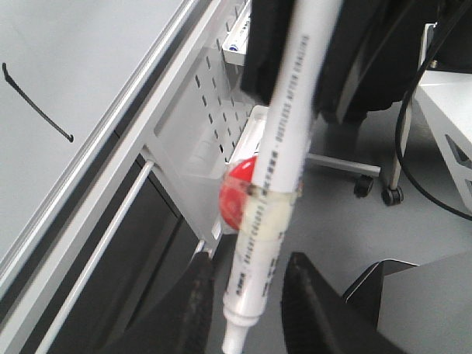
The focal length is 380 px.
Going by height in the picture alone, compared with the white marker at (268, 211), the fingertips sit lower.
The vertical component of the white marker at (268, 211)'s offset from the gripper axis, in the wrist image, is 2.1 cm up.
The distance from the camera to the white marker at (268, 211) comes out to 11.2 cm.
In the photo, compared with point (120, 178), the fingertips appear lower.
